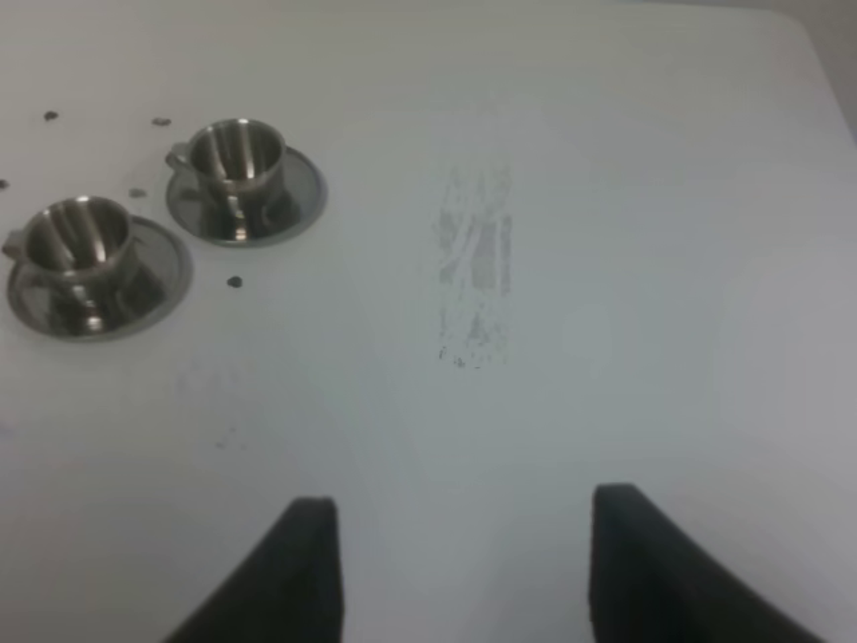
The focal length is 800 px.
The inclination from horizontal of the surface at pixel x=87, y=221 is 50 degrees.
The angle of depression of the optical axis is 50 degrees.
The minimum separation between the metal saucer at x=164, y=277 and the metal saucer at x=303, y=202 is 10 millimeters.
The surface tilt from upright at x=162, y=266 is 57 degrees.
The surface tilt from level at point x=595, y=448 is 0 degrees.
